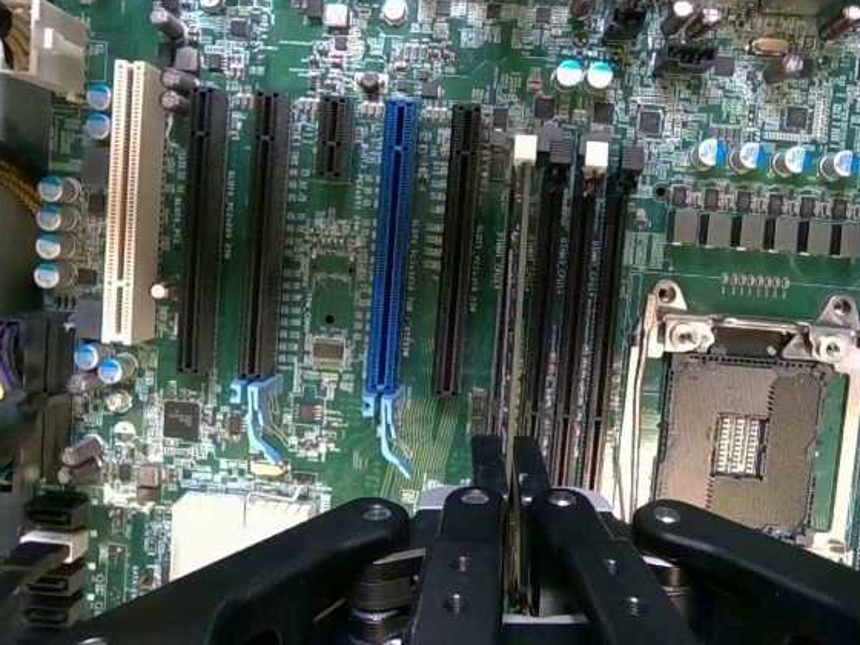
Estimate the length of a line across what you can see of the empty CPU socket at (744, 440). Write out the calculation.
Actual size ≈ 4.7 cm
Endpoints: (666, 431), (808, 448)
Size in pixels = √((808 − 666)² + (448 − 431)²) = 143 px
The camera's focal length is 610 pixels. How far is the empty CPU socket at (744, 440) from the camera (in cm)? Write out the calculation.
Depth = focal length × actual size ÷ size in pixels = 610 × 4.7 ÷ 143 = 20.0 cm
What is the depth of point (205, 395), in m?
0.199
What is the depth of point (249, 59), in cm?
19.3
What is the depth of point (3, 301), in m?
0.187
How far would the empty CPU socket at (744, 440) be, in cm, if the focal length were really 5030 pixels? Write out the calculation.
Depth = focal length × actual size ÷ size in pixels = 5030 × 4.7 ÷ 143 = 165.3 cm
